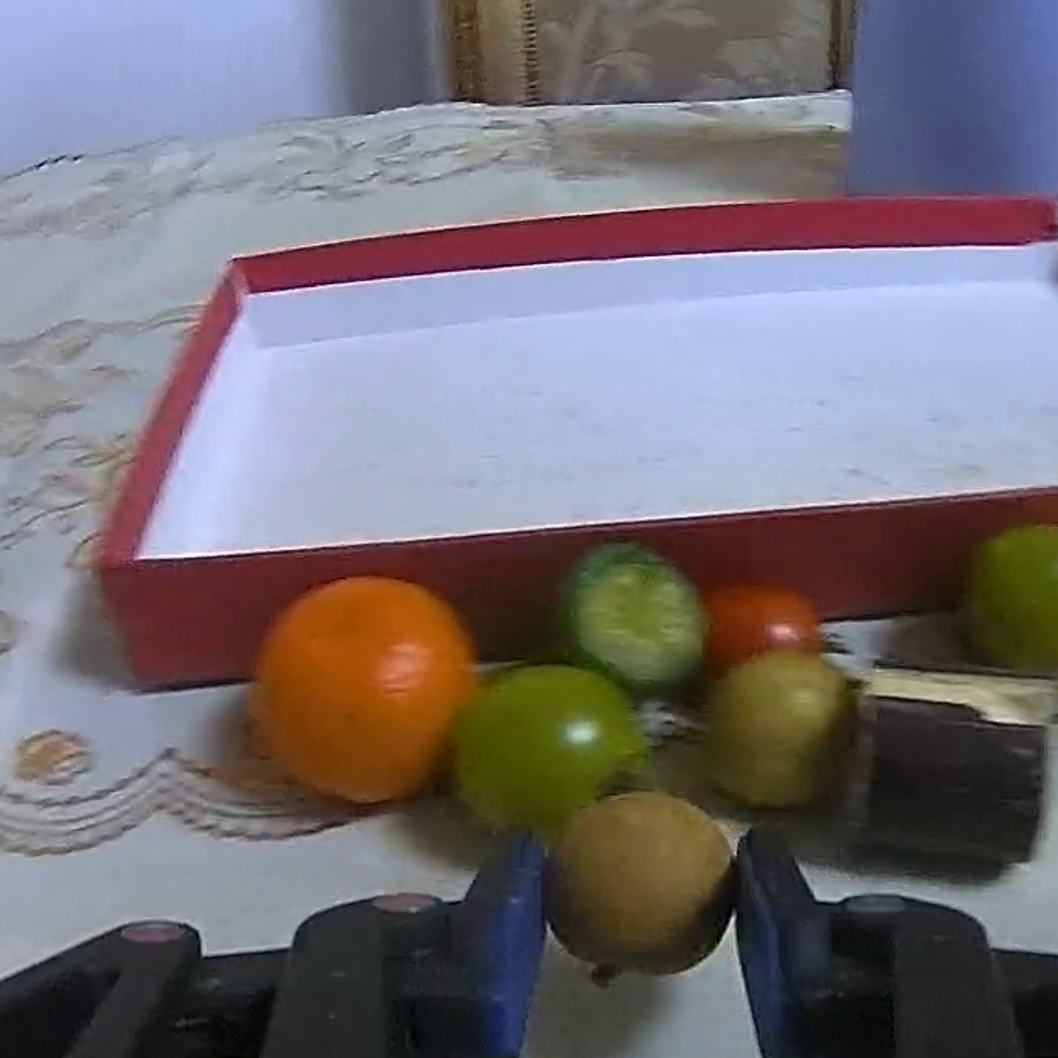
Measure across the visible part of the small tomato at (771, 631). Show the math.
Actual span ≈ 2.1 cm
Edges: (708, 631), (819, 631)
Span in pixels = 819 - 708 = 111 px
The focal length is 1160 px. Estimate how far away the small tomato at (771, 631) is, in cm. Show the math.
Distance = focal length * actual span / span in pixels = 1160 * 2.1 / 111 = 21.9 cm
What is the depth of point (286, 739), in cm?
19.5
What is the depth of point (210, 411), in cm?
30.8
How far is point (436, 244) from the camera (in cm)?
36.0
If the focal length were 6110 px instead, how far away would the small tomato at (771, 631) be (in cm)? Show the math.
Distance = focal length * actual span / span in pixels = 6110 * 2.1 / 111 = 115.6 cm
